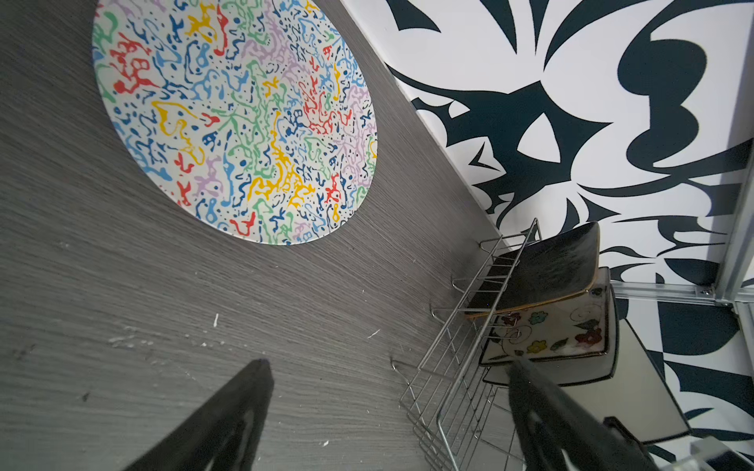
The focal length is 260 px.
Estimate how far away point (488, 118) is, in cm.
46.3
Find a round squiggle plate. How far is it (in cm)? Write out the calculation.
Location: (234, 90)
Edge pixels: (112, 122), (375, 122)
Span in the image = 375 - 112 = 263 px
Real span ≈ 24.9 cm
Distance from the camera = focal length * real span / span in the image = 260 * 24.9 / 263 = 24.6 cm
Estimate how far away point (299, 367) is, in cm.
26.7
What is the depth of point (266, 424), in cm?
23.9
